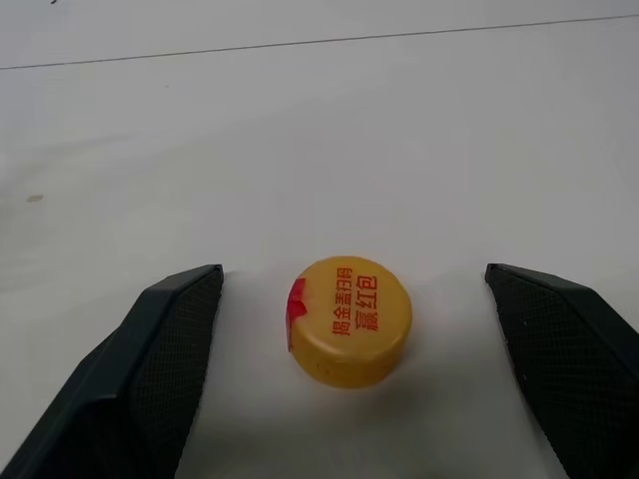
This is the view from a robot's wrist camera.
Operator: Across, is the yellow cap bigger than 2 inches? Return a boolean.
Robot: false
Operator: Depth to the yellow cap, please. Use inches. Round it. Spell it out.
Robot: four inches
